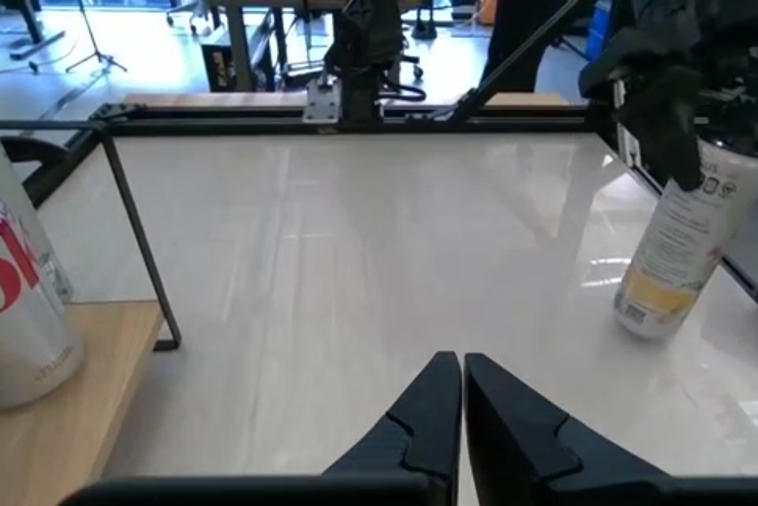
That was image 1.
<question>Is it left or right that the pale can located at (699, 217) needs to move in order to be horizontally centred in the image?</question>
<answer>Left.</answer>
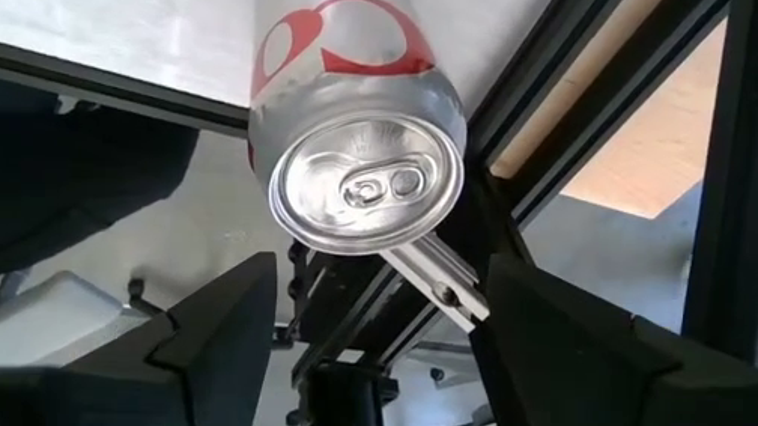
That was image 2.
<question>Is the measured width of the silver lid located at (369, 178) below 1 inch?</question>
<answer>No.</answer>
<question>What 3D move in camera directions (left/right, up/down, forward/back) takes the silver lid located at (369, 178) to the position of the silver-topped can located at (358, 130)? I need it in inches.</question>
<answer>Left: 0.1 inches; up: 0.5 inches; back: 0.4 inches.</answer>
